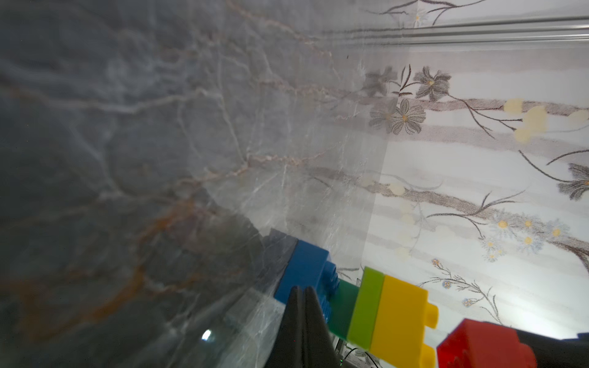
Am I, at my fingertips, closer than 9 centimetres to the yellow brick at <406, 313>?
Yep
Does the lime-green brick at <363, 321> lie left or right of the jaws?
Right
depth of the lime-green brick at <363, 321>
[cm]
9.3 centimetres
